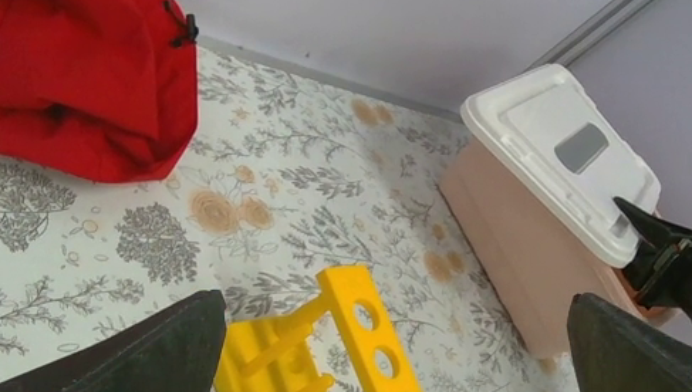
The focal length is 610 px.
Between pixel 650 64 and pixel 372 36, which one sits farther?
pixel 650 64

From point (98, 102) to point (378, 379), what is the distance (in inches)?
9.48

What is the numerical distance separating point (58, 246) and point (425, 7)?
47.4cm

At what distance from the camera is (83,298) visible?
1.203ft

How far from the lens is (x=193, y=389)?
13.1 centimetres

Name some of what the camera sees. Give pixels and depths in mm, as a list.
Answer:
- bin (526,249): 639 mm

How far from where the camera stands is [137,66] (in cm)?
42.0

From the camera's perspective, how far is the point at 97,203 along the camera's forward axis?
1.347 ft

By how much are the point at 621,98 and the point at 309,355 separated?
24.31 inches

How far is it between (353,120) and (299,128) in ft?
0.322

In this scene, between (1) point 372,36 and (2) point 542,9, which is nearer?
(1) point 372,36

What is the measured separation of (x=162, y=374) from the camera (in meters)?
0.115

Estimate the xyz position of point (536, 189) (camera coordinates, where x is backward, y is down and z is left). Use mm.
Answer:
(-559, -6, -179)

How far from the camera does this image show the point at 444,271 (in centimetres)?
64.1

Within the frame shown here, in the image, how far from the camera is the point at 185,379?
0.127m

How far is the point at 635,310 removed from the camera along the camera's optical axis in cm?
55.5

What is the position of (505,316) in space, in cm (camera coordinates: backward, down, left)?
(-67.6, 13.7, -18.2)
